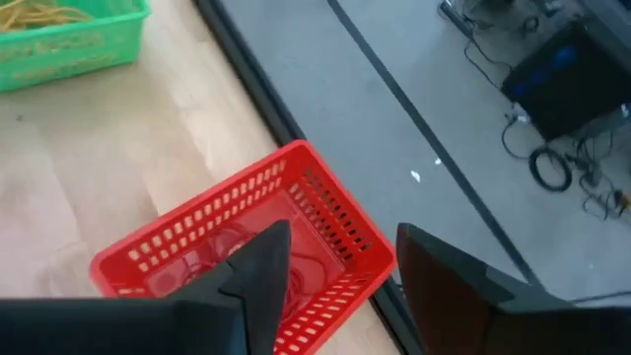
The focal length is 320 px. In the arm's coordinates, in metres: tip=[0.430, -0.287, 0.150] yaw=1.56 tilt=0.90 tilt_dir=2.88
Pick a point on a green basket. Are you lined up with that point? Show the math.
Green basket: pixel (55, 52)
Going straight down, the gripper lands at: (270, 298)
Offset right in the picture ≈ -0.172 m
Offset up in the picture ≈ 0.147 m
Picture right, in the arm's axes = (cos(yaw), sin(yaw)) = (cos(1.56), sin(1.56)) = (0.011, 1.000)
Picture up, in the arm's axes = (-sin(yaw), cos(yaw)) = (-1.000, 0.011)
Move = offset right × picture right + offset up × picture up = -0.172 × (0.011, 1.000) + 0.147 × (-1.000, 0.011) = (-0.149, -0.170) m
Goal = tip + move = (0.430, -0.287) + (-0.149, -0.170) = (0.281, -0.457) m
Length of the move = √((-0.149)² + (-0.170)²) = 0.226 m
Lined up (within 0.02 m)? 0.226 ≥ 0.02, so no
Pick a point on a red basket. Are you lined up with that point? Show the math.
Red basket: pixel (288, 187)
Going straight down, the gripper lands at: (270, 298)
Offset right in the picture ≈ 0.005 m
Offset up in the picture ≈ 0.084 m
Picture right, in the arm's axes = (cos(yaw), sin(yaw)) = (cos(1.56), sin(1.56)) = (0.011, 1.000)
Picture up, in the arm's axes = (-sin(yaw), cos(yaw)) = (-1.000, 0.011)
Move = offset right × picture right + offset up × picture up = 0.005 × (0.011, 1.000) + 0.084 × (-1.000, 0.011) = (-0.084, 0.006) m
Goal = tip + move = (0.430, -0.287) + (-0.084, 0.006) = (0.346, -0.281) m
Length of the move = √((-0.084)² + 0.006²) = 0.084 m
Lined up (within 0.02 m)? 0.084 ≥ 0.02, so no
